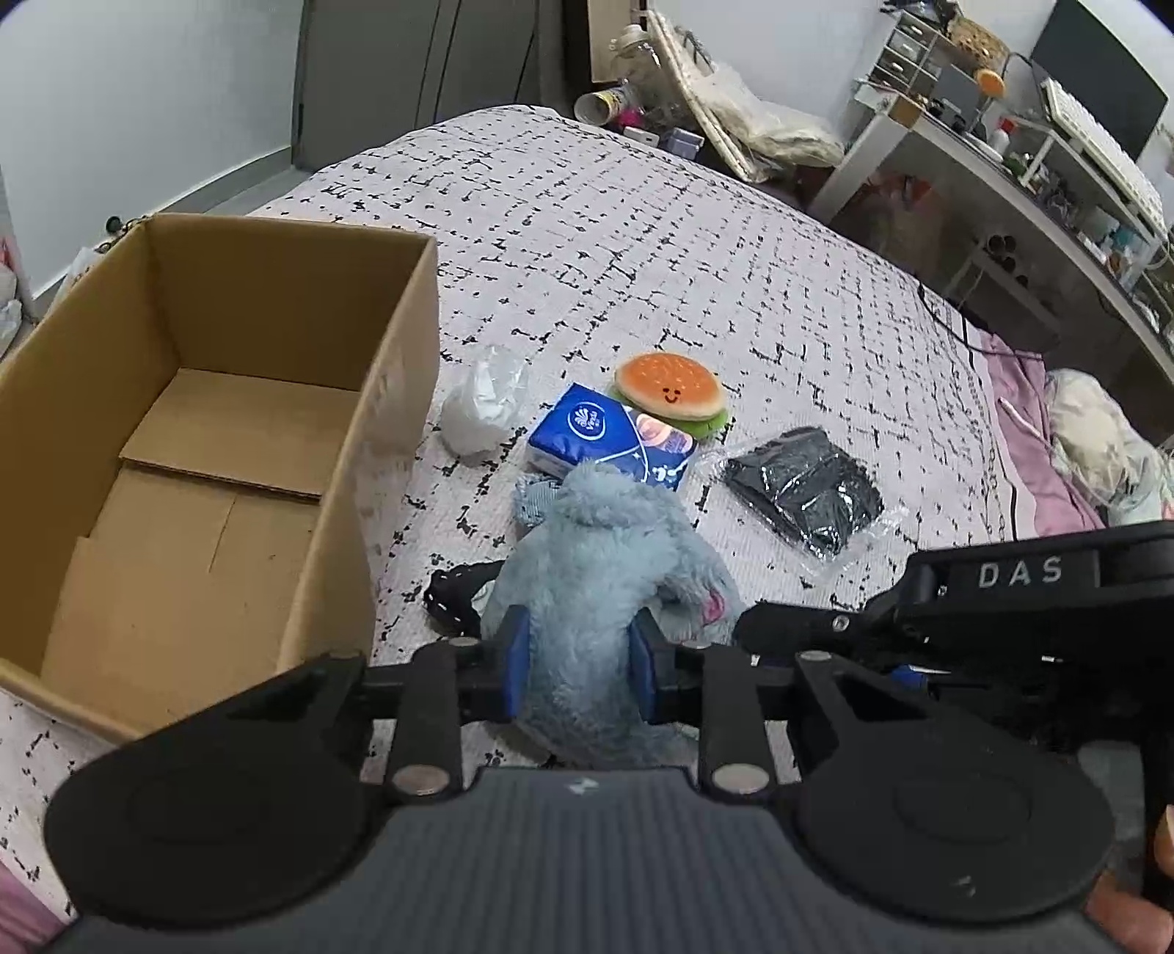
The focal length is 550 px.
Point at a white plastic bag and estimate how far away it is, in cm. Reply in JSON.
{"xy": [481, 408], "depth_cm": 23.4}
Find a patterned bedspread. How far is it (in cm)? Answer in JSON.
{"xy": [660, 243], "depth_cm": 43.5}
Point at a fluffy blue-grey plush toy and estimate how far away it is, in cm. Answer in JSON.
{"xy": [594, 579], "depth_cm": 14.7}
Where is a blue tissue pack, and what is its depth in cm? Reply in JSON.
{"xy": [608, 436], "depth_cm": 25.5}
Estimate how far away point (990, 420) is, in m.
0.458
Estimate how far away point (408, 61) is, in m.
1.002
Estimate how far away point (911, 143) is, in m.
0.727
